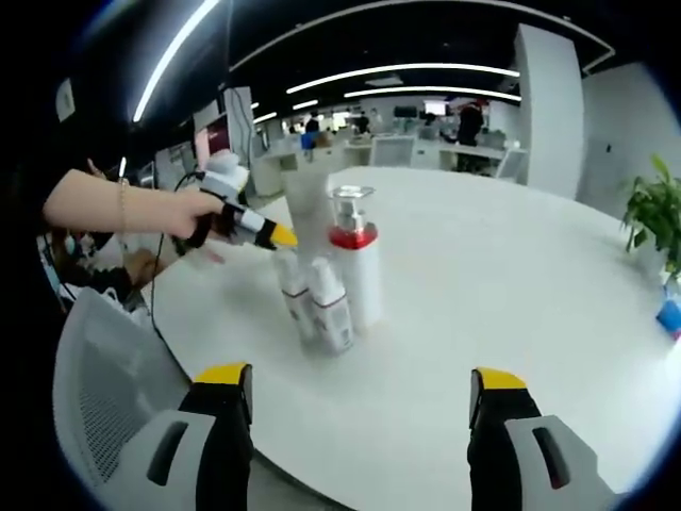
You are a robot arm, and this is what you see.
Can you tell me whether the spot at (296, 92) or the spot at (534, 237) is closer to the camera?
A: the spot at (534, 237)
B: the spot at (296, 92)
A: the spot at (534, 237)
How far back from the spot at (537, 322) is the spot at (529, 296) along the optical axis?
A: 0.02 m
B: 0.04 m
B: 0.04 m
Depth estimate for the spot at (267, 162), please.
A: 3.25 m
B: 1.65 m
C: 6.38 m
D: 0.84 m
A: 3.25 m
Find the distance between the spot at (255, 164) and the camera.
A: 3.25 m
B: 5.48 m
A: 3.25 m
